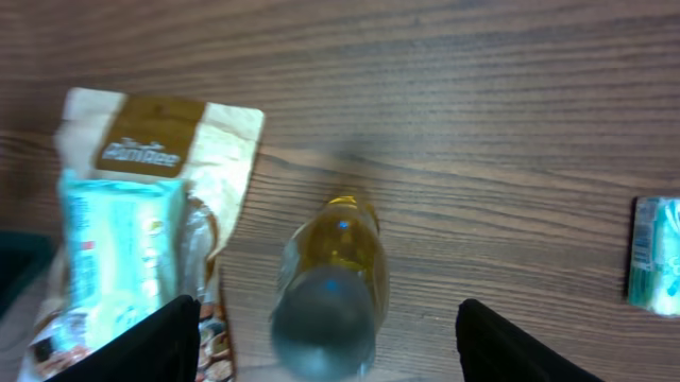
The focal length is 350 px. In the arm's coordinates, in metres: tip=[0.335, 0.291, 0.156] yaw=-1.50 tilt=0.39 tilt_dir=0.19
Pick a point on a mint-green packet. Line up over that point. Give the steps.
Mint-green packet: pixel (655, 245)
Where the gripper would land: (348, 227)
Gap right in the image ~ 0.199 m
Gap up in the image ~ -0.006 m
Image right, in the arm's axes = (cos(yaw), sin(yaw)) = (cos(-1.50), sin(-1.50)) = (0.071, -0.997)
Image up, in the arm's axes = (-sin(yaw), cos(yaw)) = (0.997, 0.071)
Move = gap right * image right + gap up * image up = 0.199 * (0.071, -0.997) + (-0.006) * (0.997, 0.071) = (0.008, -0.199) m
Goal = tip + move = (0.335, 0.291) + (0.008, -0.199) = (0.343, 0.092) m
Length of the move = sqrt(0.008**2 + (-0.199)**2) = 0.199 m
Lined up before the move (within 0.02 m)? 0.199 >= 0.02, so no
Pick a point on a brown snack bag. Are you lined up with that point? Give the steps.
Brown snack bag: pixel (135, 138)
Where the gripper would land: (348, 227)
Gap right in the image ~ -0.156 m
Gap up in the image ~ 0.065 m
Image right, in the arm's axes = (cos(yaw), sin(yaw)) = (cos(-1.50), sin(-1.50)) = (0.071, -0.997)
Image up, in the arm's axes = (-sin(yaw), cos(yaw)) = (0.997, 0.071)
Move = gap right * image right + gap up * image up = -0.156 * (0.071, -0.997) + 0.065 * (0.997, 0.071) = (0.054, 0.160) m
Goal = tip + move = (0.335, 0.291) + (0.054, 0.160) = (0.389, 0.451) m
Length of the move = sqrt(0.054**2 + 0.160**2) = 0.169 m
Lined up (within 0.02 m)? 0.169 >= 0.02, so no
